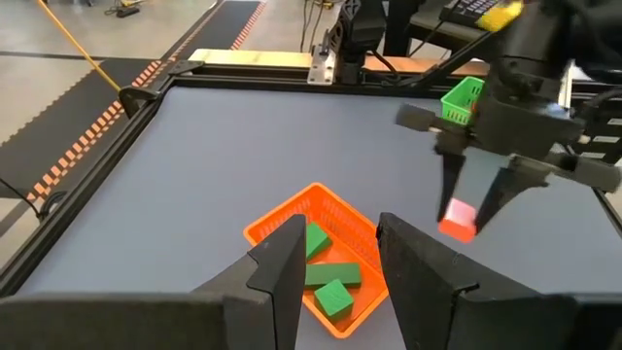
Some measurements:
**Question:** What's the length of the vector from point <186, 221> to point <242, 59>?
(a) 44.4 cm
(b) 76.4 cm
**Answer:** a

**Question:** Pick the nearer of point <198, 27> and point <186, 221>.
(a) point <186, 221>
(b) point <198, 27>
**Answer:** a

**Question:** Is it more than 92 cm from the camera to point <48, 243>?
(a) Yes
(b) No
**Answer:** b

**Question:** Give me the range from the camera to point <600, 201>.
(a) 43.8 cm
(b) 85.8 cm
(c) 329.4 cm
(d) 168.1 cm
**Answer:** a

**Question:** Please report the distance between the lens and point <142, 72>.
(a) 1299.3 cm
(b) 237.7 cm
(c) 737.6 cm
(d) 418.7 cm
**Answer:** b

